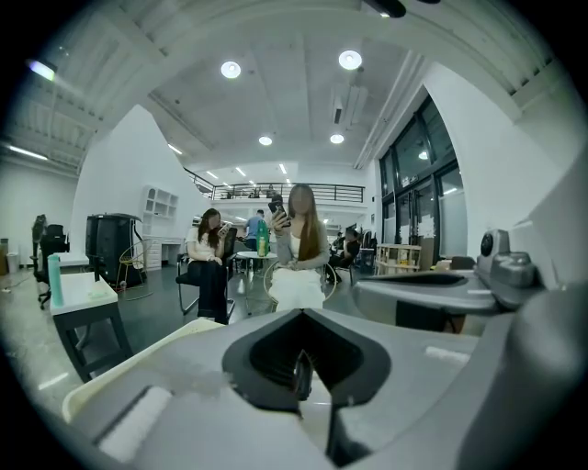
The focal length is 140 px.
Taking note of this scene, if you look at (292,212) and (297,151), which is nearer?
(292,212)

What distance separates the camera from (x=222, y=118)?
3.538 metres

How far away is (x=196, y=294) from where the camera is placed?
1.601 meters

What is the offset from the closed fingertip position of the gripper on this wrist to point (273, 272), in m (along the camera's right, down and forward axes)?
(-0.199, 0.194, 0.906)

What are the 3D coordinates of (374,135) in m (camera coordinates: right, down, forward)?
(2.406, -3.328, 3.483)

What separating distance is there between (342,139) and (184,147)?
20.768ft

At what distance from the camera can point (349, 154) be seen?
4991mm

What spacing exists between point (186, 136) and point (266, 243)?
6182mm

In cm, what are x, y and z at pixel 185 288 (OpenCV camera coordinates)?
(-171.6, 74.6, 168.5)

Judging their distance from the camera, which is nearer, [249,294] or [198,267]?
[198,267]

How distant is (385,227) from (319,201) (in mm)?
2711

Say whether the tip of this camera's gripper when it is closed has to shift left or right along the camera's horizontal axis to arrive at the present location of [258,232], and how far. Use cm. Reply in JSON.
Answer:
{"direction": "left", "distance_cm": 44.3}

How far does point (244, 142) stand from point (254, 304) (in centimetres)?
598.2

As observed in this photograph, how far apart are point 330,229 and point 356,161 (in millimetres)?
3168

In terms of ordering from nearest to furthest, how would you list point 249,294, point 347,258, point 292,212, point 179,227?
1. point 292,212
2. point 249,294
3. point 347,258
4. point 179,227

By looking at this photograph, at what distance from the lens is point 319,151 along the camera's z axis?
5.123m

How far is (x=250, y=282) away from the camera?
258.3cm

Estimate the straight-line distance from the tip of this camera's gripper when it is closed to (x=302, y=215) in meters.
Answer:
0.930

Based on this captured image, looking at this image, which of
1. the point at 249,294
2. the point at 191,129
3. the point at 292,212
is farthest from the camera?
the point at 191,129

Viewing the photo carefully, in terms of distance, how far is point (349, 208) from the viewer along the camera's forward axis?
5.406 meters

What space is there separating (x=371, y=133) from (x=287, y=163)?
3.658m

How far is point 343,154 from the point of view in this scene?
5053 mm

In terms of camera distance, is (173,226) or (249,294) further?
(173,226)

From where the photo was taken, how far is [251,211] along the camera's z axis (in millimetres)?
5796

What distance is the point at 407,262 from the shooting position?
1746mm

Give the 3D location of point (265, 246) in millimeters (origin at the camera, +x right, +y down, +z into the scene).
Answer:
(-357, 75, 1442)

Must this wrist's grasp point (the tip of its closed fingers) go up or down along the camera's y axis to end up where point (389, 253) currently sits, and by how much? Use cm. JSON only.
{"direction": "down", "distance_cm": 15.9}
